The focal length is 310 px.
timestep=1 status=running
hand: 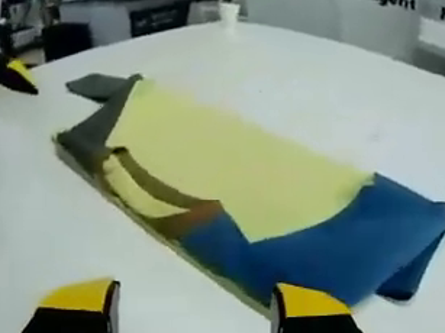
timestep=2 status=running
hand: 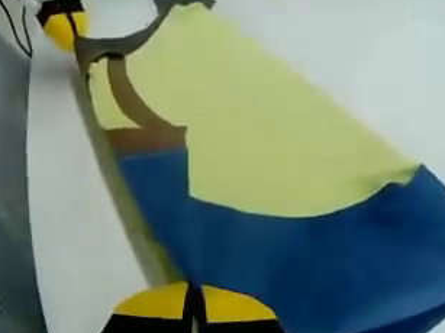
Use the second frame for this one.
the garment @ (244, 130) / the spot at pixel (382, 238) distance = 13.2 cm
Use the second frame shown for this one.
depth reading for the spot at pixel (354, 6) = 44.1 cm
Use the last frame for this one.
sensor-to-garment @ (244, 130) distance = 24.2 cm
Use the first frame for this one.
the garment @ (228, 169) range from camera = 31.9 cm
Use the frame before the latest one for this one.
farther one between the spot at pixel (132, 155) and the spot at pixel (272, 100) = the spot at pixel (272, 100)
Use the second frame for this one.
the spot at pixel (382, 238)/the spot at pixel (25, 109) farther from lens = the spot at pixel (25, 109)
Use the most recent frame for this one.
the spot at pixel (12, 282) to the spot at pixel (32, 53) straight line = 39.8 cm
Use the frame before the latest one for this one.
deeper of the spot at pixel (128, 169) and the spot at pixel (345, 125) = the spot at pixel (345, 125)
